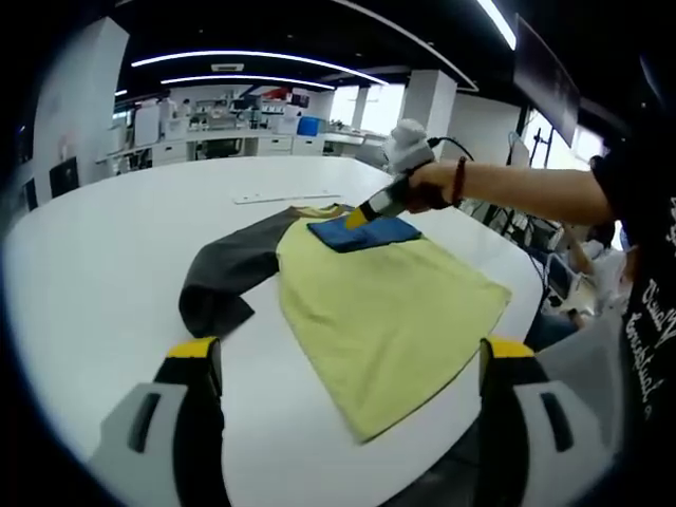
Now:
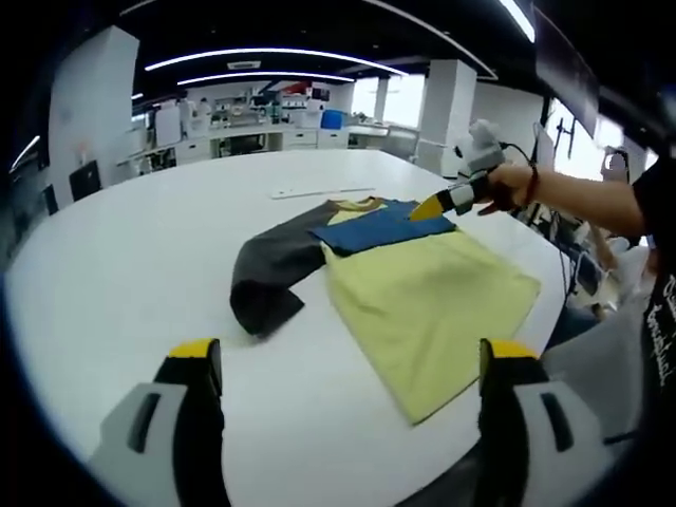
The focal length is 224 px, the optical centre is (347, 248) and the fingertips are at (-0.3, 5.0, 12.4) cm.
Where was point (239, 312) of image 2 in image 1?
[188, 319]
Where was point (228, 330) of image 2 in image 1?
[176, 336]
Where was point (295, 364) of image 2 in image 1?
[241, 374]
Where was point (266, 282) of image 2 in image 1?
[217, 288]
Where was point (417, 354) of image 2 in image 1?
[369, 367]
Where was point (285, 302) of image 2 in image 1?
[235, 310]
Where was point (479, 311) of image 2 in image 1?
[440, 321]
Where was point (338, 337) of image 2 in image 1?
[287, 347]
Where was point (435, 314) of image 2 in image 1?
[391, 325]
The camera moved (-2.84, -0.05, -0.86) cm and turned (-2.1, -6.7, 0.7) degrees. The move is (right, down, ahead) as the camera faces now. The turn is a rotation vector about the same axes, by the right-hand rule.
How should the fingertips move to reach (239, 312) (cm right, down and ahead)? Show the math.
Same point in image 1: (188, 319)
Lens distortion: too large to triangulate
Estimated depth ~ 20.4 cm
Right of the camera ~ -11.2 cm
Down from the camera ~ 6.6 cm
Offset = (right, down, depth) - fingertips = (-11.2, 6.6, 20.4) - (-0.3, 5.0, 12.4) = (-10.9, 1.6, 8.0) cm
Between the fingers? no
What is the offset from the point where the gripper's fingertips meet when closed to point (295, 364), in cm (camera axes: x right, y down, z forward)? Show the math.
Same point in image 1: (241, 374)
Lens distortion: too large to triangulate
Estimated depth ~ 19.5 cm
Right of the camera ~ -5.2 cm
Down from the camera ~ 11.5 cm
Offset = (right, down, depth) - fingertips = (-5.2, 11.5, 19.5) - (-0.3, 5.0, 12.4) = (-4.9, 6.5, 7.1) cm
Between the fingers? no
